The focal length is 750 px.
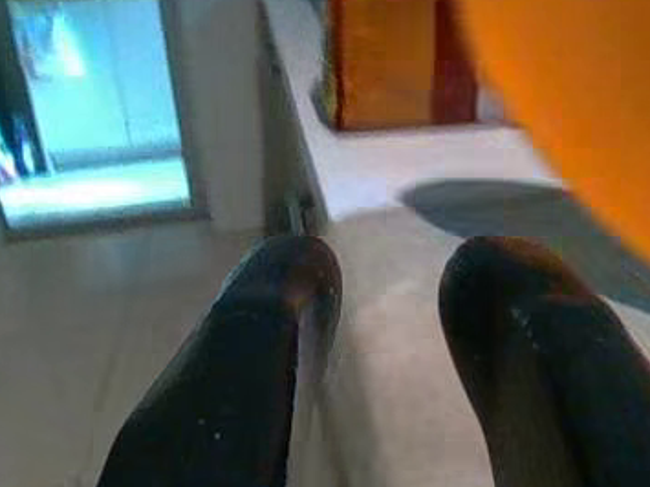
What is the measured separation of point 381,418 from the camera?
24.3 cm

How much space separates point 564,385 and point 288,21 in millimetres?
900

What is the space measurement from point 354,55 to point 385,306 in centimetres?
23.1

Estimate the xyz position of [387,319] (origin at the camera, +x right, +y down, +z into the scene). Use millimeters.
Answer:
(25, 30, 296)

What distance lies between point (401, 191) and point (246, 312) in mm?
355

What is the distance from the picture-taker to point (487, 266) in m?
0.091

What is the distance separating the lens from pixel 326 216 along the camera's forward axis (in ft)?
1.321

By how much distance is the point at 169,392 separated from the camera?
0.069 metres

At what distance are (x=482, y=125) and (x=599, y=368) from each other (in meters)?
0.456

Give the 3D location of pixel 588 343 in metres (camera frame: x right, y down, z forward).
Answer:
(0.025, 0.009, 0.070)

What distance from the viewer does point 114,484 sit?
0.064m

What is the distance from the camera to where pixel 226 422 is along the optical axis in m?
0.064

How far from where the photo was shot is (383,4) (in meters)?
0.466

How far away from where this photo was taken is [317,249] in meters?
0.102

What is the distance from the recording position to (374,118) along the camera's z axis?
503 millimetres

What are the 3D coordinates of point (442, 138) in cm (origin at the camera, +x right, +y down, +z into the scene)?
(8.1, -7.3, 50.8)

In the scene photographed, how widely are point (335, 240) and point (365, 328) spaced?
8.7cm
